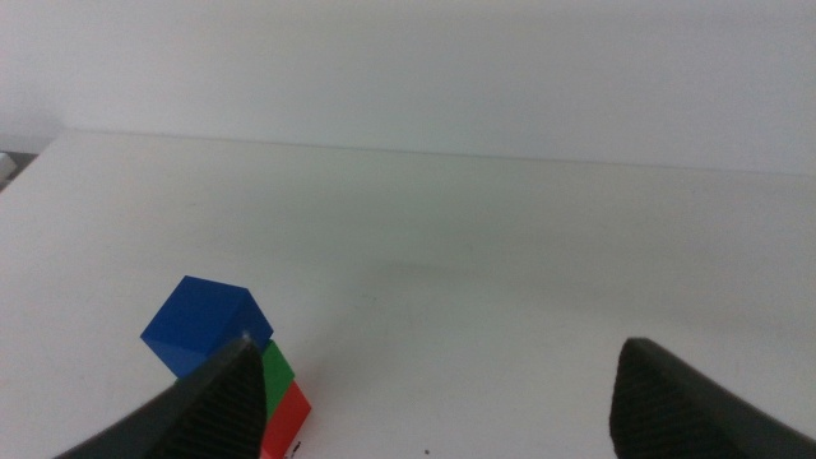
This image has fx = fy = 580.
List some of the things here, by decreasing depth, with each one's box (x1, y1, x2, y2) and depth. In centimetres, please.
- red cube: [261, 381, 311, 459], 43.7 cm
- blue cube: [142, 277, 273, 377], 35.0 cm

